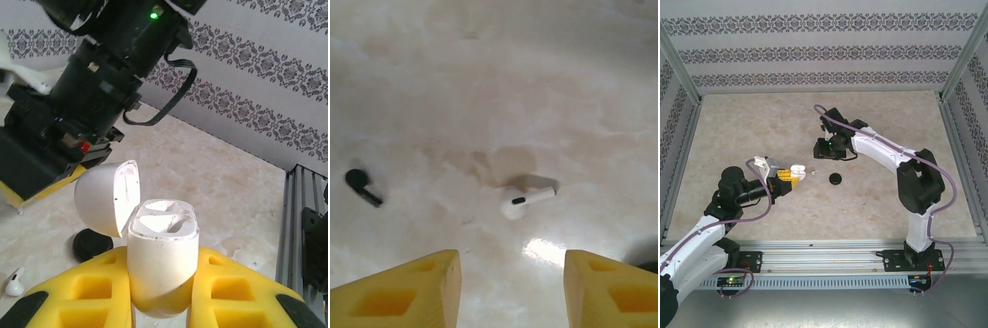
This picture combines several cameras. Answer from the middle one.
* **fingertips to the black earbud at (362, 185):** 0.171 metres
